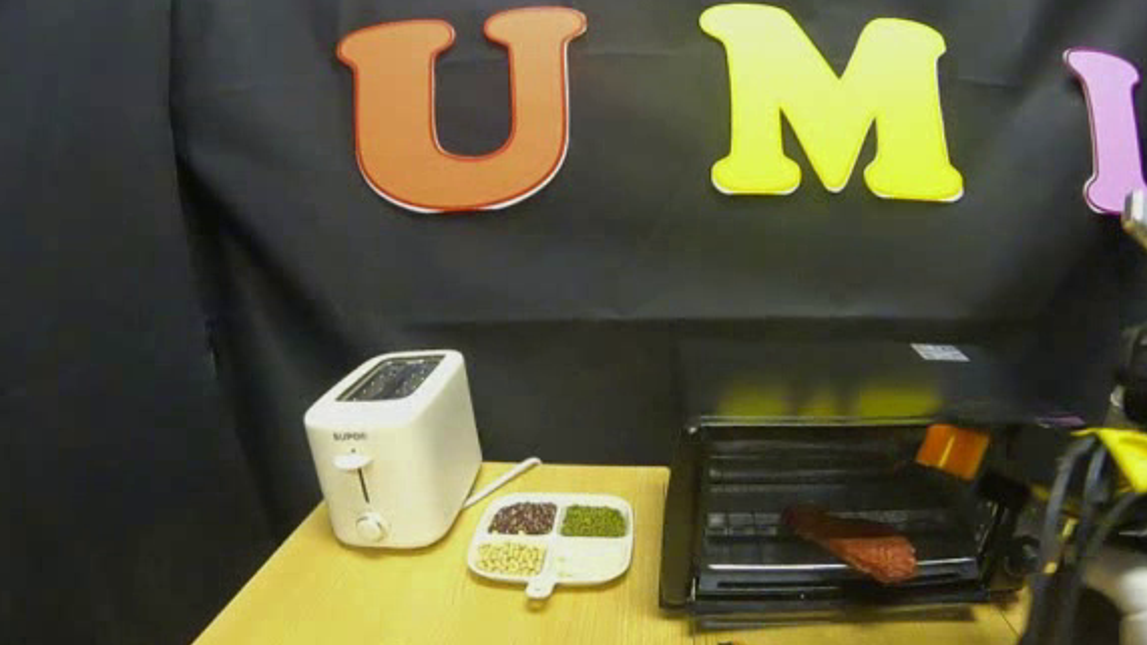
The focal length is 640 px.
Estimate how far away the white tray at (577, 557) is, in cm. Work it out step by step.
True size: about 14.7 cm
Edges: (469, 545), (631, 545)
Size in the image = 631 - 469 = 162 px
Depth = focal length * true size / size in the image = 640 * 14.7 / 162 = 58.1 cm
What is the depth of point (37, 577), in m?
0.454
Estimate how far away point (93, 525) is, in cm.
53.4
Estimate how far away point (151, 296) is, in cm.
59.7
